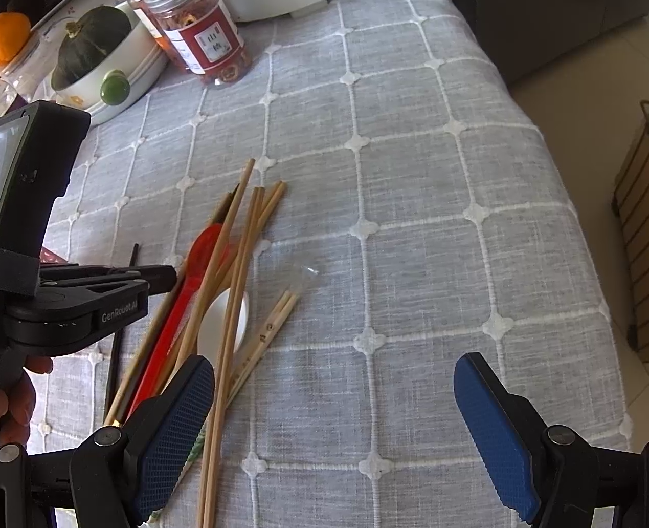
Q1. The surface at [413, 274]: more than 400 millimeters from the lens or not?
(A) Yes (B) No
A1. (B)

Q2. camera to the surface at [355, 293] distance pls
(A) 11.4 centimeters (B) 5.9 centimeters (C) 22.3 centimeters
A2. (C)

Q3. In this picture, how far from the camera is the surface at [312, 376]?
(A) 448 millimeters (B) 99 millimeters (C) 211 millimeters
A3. (C)

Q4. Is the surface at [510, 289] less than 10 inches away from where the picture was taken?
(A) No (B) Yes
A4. (B)

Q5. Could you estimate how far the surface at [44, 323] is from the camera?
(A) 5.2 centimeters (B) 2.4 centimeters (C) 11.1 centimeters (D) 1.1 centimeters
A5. (C)

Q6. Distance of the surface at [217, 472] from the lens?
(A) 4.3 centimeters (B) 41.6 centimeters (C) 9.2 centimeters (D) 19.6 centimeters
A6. (D)

